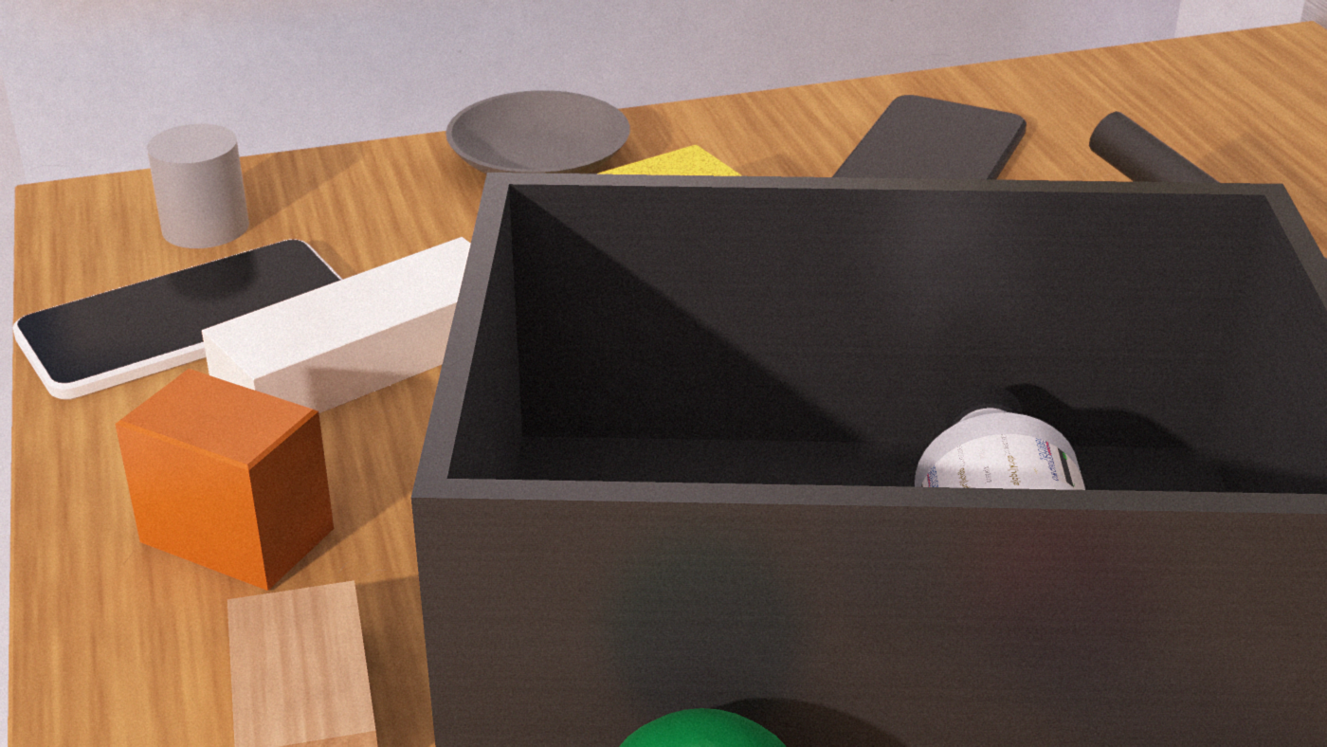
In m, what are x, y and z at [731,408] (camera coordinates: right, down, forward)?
(0.028, 0.014, 0.719)

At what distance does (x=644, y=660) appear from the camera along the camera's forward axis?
0.539 meters

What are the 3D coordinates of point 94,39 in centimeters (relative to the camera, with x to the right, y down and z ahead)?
(-34.2, -20.1, 106.5)

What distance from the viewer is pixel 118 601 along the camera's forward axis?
2.129 ft

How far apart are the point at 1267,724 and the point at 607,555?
213 millimetres

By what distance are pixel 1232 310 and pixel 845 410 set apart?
0.156 m

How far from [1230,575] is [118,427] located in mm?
387

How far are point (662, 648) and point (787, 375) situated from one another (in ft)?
0.650

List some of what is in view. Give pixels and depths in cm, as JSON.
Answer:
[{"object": "phone", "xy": [160, 318], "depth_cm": 79.5}]

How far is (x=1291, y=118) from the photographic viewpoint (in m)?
0.985

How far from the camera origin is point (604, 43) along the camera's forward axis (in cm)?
116.3

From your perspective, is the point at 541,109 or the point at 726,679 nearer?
the point at 726,679

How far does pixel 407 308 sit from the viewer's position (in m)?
0.762

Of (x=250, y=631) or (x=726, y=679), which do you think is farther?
(x=250, y=631)

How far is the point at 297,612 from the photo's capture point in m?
0.609

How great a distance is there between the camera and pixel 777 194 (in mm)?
663

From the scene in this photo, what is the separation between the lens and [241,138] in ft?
3.694

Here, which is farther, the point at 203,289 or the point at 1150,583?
the point at 203,289
